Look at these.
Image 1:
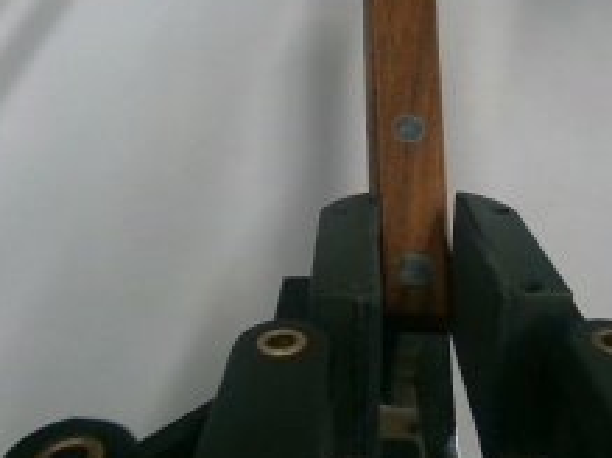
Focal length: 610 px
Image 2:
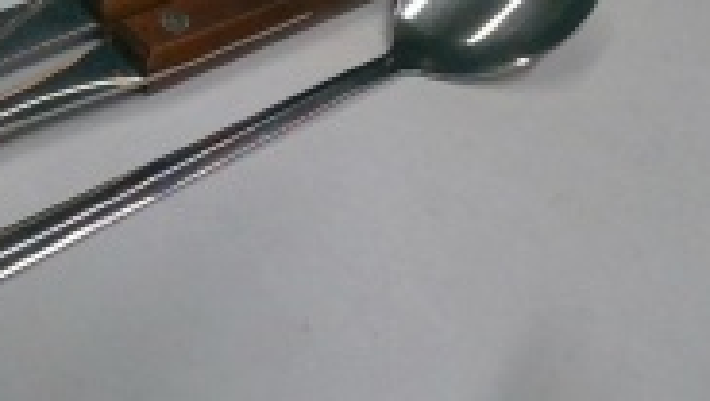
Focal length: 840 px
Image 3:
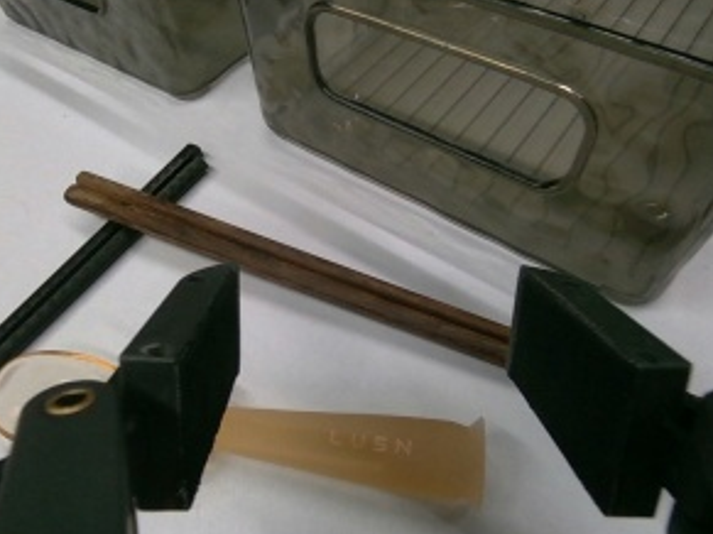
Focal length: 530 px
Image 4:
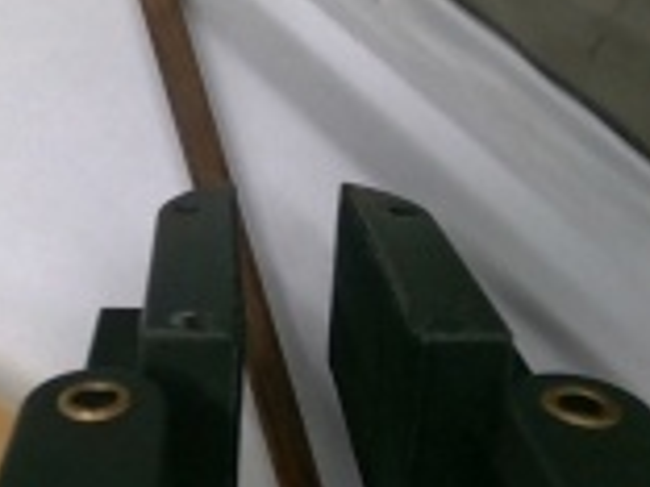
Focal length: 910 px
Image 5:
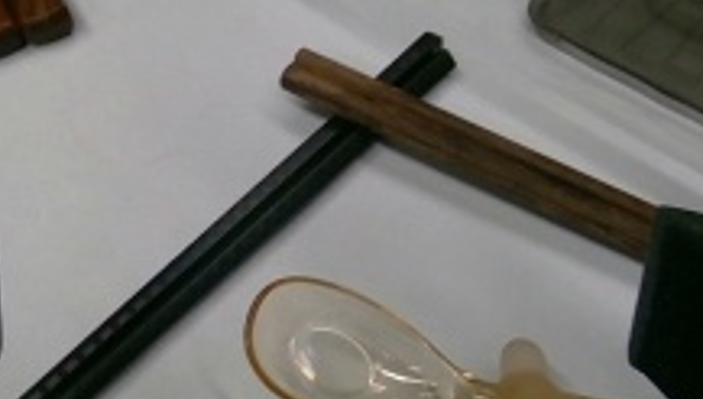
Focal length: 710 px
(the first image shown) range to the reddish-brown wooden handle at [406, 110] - 10.2 cm.
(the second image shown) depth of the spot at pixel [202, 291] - 13.8 cm.
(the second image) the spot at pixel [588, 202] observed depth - 17.2 cm.
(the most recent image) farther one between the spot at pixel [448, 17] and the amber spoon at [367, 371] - The spot at pixel [448, 17].
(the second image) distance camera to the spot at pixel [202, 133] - 16.0 cm.
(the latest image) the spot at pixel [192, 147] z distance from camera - 18.4 cm.
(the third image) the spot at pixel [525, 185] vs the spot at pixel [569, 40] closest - The spot at pixel [569, 40].
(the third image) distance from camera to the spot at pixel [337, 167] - 19.8 cm.
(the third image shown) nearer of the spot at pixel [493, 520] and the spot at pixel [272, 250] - The spot at pixel [493, 520].
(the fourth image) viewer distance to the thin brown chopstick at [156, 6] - 13.9 cm.
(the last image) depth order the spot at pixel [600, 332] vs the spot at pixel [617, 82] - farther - The spot at pixel [617, 82].
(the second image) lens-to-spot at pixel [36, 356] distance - 12.4 cm.
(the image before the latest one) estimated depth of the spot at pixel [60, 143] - 13.2 cm.
